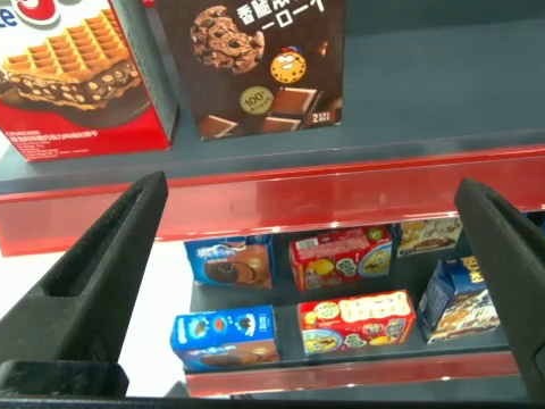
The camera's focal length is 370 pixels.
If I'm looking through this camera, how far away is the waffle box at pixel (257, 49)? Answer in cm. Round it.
About 19 centimeters.
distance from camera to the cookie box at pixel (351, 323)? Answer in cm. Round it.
About 47 centimeters.
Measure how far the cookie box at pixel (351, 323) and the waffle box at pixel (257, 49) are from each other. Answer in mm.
About 371 millimeters.
